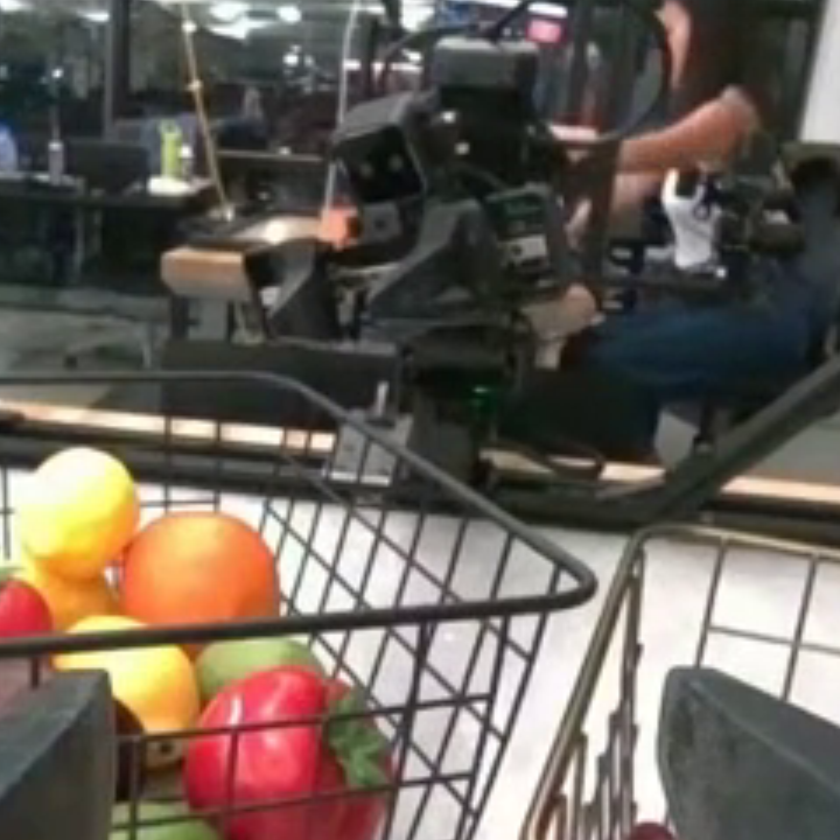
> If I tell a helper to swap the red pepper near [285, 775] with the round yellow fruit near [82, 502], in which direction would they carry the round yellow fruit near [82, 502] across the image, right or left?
right
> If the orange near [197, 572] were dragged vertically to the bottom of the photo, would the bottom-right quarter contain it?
no
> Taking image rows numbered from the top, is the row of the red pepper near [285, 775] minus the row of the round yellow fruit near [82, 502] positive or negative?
positive
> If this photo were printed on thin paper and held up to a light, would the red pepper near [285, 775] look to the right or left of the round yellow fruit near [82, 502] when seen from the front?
right
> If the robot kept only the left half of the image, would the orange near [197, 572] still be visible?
yes
